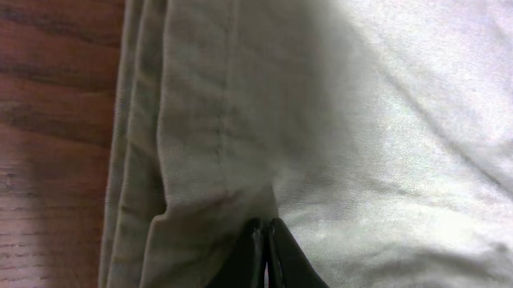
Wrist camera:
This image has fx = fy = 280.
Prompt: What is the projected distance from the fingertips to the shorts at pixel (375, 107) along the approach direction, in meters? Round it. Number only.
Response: 0.04

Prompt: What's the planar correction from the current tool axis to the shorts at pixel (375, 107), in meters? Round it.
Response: right 0.05; up 0.03

